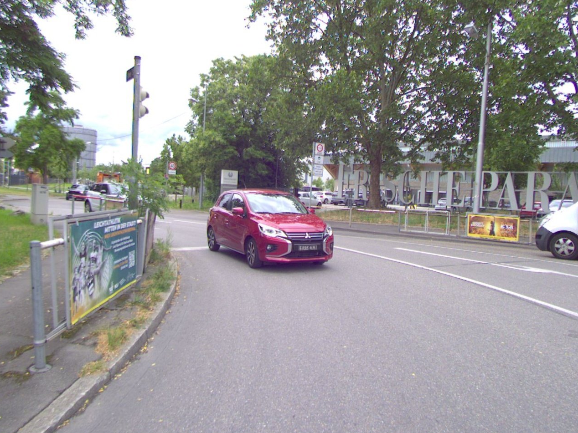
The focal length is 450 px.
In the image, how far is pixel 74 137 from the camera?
192 ft

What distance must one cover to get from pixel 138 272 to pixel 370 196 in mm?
24760

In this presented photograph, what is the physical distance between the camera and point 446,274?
848 cm

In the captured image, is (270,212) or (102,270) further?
(270,212)

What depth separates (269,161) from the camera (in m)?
45.1

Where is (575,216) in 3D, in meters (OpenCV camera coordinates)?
(7.21, -0.01, 11.82)

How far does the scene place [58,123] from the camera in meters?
56.7

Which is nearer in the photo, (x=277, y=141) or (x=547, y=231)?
(x=547, y=231)

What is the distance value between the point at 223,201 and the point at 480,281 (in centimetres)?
568

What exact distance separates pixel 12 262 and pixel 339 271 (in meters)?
5.46

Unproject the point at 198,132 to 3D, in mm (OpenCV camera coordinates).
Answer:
(-7499, -6752, 37101)

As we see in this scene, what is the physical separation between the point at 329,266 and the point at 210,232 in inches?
138

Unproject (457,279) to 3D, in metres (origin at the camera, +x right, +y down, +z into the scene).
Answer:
(2.91, 1.04, 8.03)

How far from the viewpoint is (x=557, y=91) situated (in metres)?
21.3

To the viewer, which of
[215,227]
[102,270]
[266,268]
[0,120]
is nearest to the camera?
[102,270]

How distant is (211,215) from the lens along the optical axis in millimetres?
10874

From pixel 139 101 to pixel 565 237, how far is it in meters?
10.8

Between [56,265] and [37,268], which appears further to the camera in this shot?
[56,265]

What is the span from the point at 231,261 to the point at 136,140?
9.75 feet

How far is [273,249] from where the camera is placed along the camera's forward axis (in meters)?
8.26

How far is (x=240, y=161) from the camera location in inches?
1479

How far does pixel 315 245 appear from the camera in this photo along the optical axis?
8470mm

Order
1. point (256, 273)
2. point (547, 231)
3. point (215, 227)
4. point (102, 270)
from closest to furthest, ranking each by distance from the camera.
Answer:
point (102, 270) → point (256, 273) → point (215, 227) → point (547, 231)
